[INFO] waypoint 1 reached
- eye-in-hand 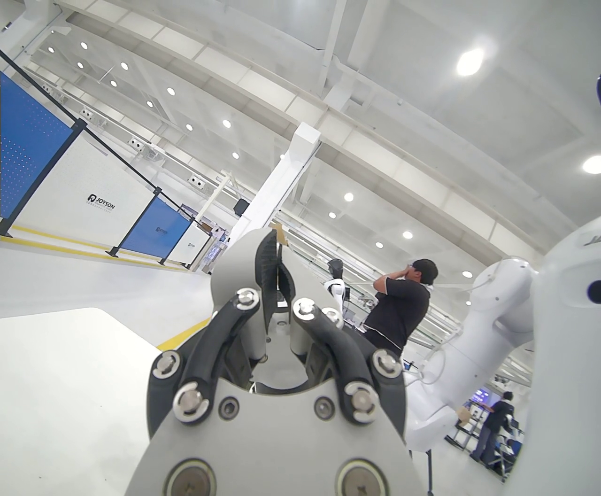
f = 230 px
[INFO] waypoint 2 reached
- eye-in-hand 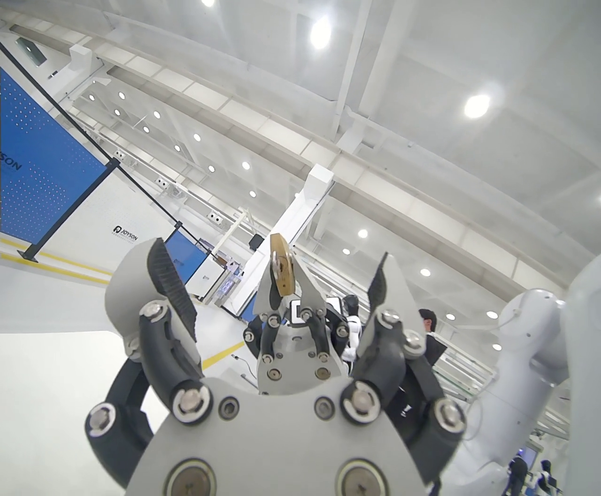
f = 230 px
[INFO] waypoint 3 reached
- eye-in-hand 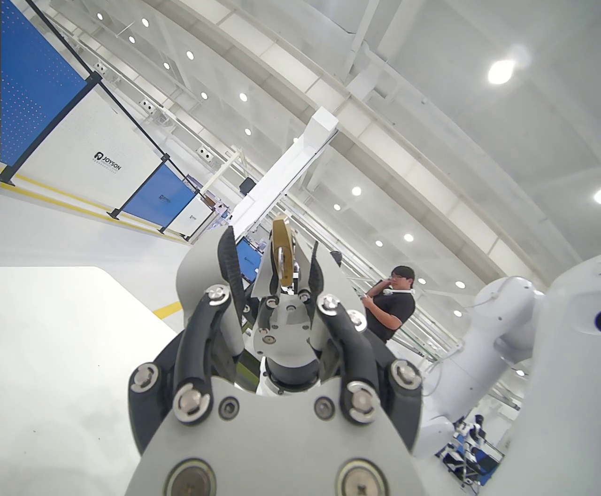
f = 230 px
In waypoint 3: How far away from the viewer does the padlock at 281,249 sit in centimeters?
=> 17 cm
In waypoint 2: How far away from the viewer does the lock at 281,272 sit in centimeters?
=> 19 cm
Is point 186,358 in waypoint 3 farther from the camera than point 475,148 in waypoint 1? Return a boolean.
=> false
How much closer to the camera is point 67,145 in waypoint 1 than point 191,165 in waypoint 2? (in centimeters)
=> 576 cm
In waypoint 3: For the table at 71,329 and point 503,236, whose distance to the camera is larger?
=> point 503,236
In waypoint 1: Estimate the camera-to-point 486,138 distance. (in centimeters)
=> 414 cm
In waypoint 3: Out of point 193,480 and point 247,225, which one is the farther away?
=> point 247,225
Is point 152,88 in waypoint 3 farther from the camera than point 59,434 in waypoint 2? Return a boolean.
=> true
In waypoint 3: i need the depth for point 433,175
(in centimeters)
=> 522 cm
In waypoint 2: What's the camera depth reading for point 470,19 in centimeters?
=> 242 cm
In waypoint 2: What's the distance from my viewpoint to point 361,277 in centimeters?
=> 725 cm
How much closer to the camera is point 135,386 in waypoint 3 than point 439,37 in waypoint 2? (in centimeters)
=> 274 cm
